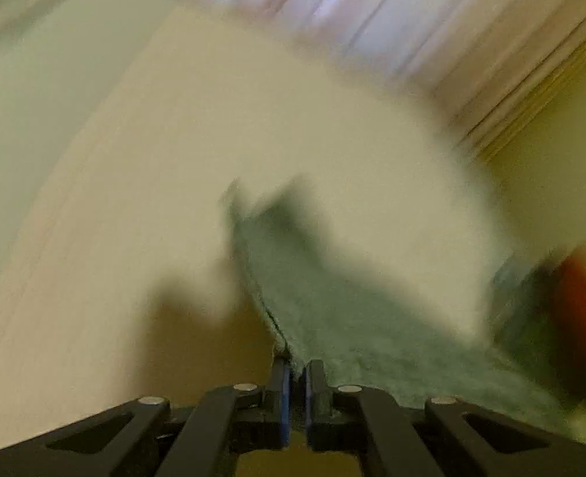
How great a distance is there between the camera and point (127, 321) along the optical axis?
42.7 cm

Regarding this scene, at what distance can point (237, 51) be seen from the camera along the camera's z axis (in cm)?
95.5

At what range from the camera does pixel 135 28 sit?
0.79 m

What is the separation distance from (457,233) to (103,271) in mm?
796

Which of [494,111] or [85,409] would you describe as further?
[494,111]

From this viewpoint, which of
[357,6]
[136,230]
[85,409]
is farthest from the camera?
[357,6]

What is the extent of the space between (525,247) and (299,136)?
4.172ft

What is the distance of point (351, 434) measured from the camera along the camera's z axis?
9.6cm

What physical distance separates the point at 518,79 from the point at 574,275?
1368 mm

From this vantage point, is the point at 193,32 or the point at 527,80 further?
the point at 527,80

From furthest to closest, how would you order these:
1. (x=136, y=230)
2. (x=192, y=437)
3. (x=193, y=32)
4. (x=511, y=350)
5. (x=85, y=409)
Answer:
(x=193, y=32)
(x=511, y=350)
(x=136, y=230)
(x=85, y=409)
(x=192, y=437)

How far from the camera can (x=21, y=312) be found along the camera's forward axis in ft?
1.19

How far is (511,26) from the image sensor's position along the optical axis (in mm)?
1540

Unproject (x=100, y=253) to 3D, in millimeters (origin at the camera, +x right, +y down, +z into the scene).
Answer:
(-218, 15, 459)

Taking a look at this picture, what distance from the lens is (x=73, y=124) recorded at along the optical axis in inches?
21.65

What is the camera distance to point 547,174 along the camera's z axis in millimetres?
1620

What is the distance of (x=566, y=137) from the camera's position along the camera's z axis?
5.134ft

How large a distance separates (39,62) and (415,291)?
750mm

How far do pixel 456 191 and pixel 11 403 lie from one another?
44.30 inches

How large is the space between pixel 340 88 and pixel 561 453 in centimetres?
117.5

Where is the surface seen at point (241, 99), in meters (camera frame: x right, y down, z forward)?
(-0.102, -0.275, 0.827)

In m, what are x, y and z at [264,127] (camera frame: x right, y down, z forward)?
(-0.053, -0.210, 0.807)

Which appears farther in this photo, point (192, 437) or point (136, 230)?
point (136, 230)
